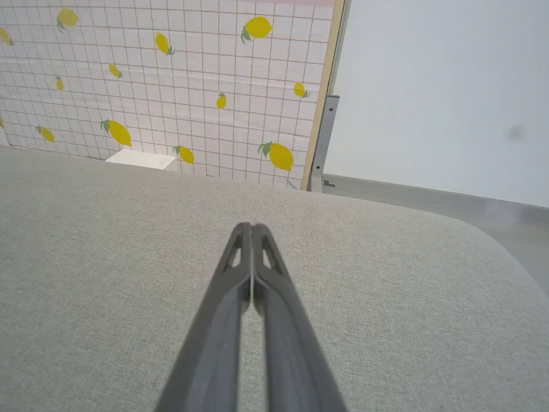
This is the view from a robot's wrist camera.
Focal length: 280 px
Query: Please identify which of the surface at <376, 388> and the surface at <263, 62> is nearest the camera.
Result: the surface at <376, 388>
Query: How far back from the lens is the surface at <311, 98>?
Result: about 759 millimeters
Query: How far from the surface at <352, 170> is the surface at <311, 98>?
Result: about 371 millimeters
Query: Estimate depth: the surface at <263, 44>.
Result: about 704 millimeters
Query: Quick one: depth of the surface at <63, 256>?
Result: about 260 millimeters
Query: Estimate how far the surface at <263, 44> lies from the surface at <163, 141> in the physical scene.
Result: about 432 millimeters
Query: Which is farther from the spot the photo was taken from, the surface at <163, 141> or the surface at <352, 170>?
Result: the surface at <352, 170>
